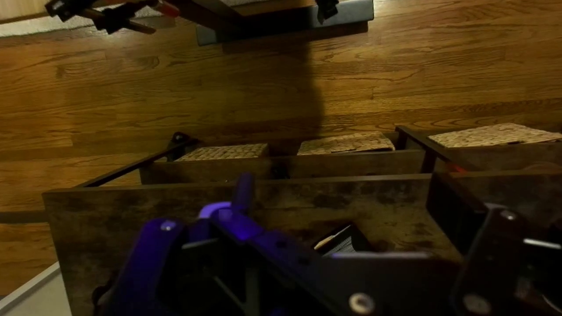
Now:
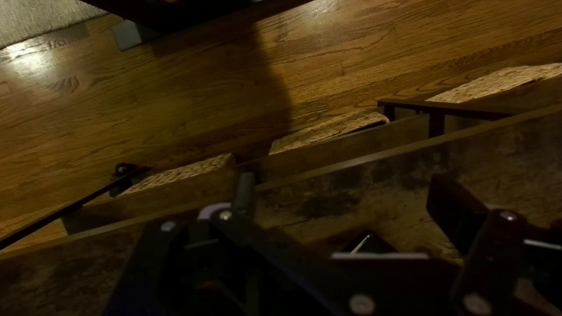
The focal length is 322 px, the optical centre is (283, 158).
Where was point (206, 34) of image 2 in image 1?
[267, 44]
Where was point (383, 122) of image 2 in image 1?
[390, 149]
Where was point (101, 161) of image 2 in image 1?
[163, 127]
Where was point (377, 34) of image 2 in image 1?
[408, 71]
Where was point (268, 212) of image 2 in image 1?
[293, 197]
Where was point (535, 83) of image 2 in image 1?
[516, 145]
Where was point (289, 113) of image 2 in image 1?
[320, 121]
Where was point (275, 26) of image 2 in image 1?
[324, 48]
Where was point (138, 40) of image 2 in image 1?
[214, 40]
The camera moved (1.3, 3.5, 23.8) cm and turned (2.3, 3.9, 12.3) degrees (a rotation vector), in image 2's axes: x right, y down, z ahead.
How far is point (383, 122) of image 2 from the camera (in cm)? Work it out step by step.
Match in image 1: (390, 149)
Lens distortion: small
With the camera's turn undone = (390, 149) rotated by (-2.3, -3.9, -12.3) degrees = (363, 142)
Disparity in x = 363 - 383 = -20 px
Pixels from centre = 363 - 283 = 80 px
Depth = (focal length * move right - pixels from centre * move ahead) / disparity = (322 * 1.3 - 80 * 23.8) / (-20) = (418.6 - 1904) / (-20) = -1485.4 / (-20) = 74.3 cm
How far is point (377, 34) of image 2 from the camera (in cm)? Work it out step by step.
Match in image 1: (408, 71)
Lens distortion: small
With the camera's turn undone = (408, 71) rotated by (-2.3, -3.9, -12.3) degrees = (363, 65)
Disparity in y = 65 - 34 = 31 px
Pixels from centre = 65 - 158 = -93 px
Depth = (focal length * move down - pixels from centre * move ahead) / disparity = (322 * 3.5 - (-93) * 23.8) / 31 = (1127 - (-2213.4)) / 31 = 3340.4 / 31 = 107.8 cm
